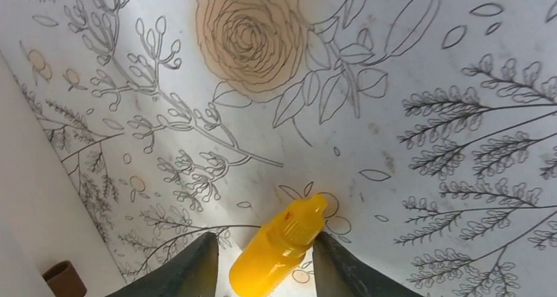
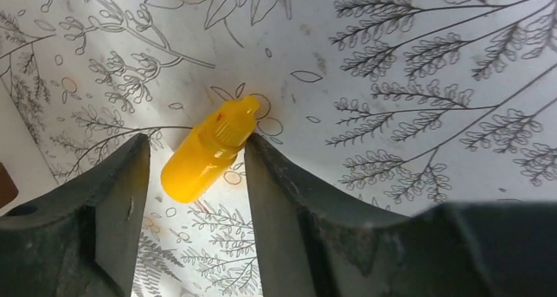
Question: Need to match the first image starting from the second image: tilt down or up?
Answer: up

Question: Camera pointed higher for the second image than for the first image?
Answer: no

